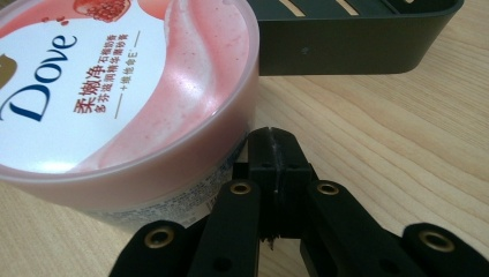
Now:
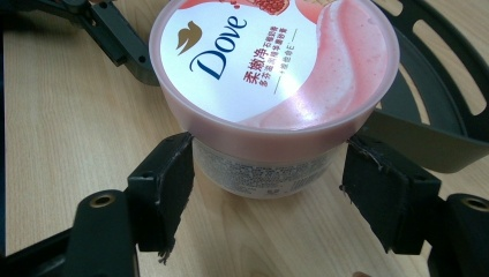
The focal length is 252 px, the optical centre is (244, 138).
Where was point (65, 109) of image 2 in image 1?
out of view
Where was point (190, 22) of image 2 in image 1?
moved
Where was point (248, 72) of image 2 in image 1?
moved
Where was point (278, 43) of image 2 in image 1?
moved
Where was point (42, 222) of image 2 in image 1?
out of view
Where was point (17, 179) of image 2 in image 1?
out of view
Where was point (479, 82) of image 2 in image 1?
out of view
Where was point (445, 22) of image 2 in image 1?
out of view
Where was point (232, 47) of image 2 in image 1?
moved
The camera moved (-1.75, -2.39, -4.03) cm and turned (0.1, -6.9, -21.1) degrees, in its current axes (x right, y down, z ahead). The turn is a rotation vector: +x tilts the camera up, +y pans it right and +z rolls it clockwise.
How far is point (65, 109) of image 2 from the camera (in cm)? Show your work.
Match in image 1: out of view, so can't triangulate
Depth by eye ≈ 19.7 cm
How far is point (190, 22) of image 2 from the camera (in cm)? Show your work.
Match in image 1: it moved, so can't triangulate
Depth by eye ≈ 8.9 cm
